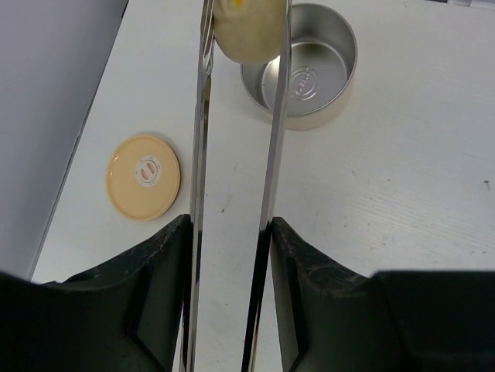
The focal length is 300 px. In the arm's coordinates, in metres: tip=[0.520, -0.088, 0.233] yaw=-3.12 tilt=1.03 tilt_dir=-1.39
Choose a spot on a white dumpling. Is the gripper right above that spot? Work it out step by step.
White dumpling: pixel (248, 26)
Where the gripper would land: (287, 224)
Gap right in the picture ~ 0.009 m (as if seen from straight overhead; perspective puts the point's pixel left of the landing spot)
Gap up in the picture ~ 0.102 m
Picture right, in the arm's axes = (cos(yaw), sin(yaw)) = (cos(-3.12), sin(-3.12)) = (-1.000, -0.022)
Picture up, in the arm's axes = (-sin(yaw), cos(yaw)) = (0.022, -1.000)
Move = gap right * picture right + gap up * picture up = 0.009 * (-1.000, -0.022) + 0.102 * (0.022, -1.000) = (-0.007, -0.102) m
Target = tip + move = (0.520, -0.088) + (-0.007, -0.102) = (0.513, -0.190) m
Length of the move = sqrt((-0.007)**2 + (-0.102)**2) = 0.102 m
Lined up (within 0.02 m)? 0.102 >= 0.02, so no
